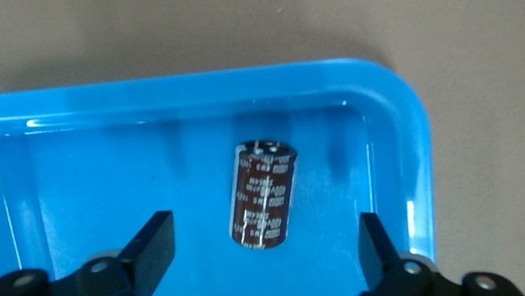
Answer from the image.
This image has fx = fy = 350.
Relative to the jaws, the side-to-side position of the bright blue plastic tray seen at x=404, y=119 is 5.9 cm right.
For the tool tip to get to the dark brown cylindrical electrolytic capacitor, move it 0.0 cm left, 2.2 cm up and 0.5 cm back.
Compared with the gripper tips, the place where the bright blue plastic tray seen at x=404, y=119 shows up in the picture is higher.
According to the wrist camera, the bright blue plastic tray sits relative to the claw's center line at 5.8 cm up.
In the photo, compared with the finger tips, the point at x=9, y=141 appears higher.
